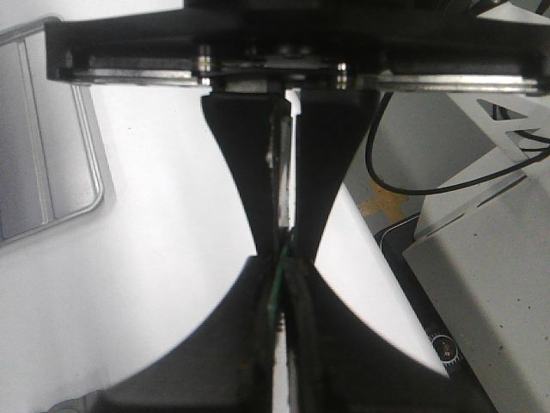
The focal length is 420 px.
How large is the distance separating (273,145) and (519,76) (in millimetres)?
72

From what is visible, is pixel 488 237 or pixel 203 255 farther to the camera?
pixel 488 237

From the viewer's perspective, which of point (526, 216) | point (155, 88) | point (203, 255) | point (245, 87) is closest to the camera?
point (245, 87)

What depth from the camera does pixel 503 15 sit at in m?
0.34

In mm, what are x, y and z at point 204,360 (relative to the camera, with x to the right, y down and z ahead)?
(-11, 26, 64)

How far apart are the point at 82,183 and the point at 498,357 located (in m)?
0.67

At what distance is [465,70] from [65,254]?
0.32 meters

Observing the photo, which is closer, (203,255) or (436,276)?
(203,255)

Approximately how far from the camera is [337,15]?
108 mm

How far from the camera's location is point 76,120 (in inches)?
15.18

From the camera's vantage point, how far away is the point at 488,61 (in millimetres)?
120

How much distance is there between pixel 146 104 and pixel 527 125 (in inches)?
14.45

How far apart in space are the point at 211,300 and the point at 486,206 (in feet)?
1.53

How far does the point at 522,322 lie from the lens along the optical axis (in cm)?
60.5

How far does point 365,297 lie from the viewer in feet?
0.98

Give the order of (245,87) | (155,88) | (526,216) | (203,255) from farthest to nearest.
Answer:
(526,216) → (155,88) → (203,255) → (245,87)

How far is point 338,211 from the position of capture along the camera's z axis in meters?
0.33

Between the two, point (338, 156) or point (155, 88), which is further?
point (155, 88)

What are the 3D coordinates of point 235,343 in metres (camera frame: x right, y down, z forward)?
(-0.007, 0.026, 0.070)

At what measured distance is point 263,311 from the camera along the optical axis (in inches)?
3.40

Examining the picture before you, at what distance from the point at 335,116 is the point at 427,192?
0.39 meters

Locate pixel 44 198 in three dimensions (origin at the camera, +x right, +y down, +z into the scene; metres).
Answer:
(-0.193, 0.009, 0.355)

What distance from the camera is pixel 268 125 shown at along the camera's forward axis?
0.12 m
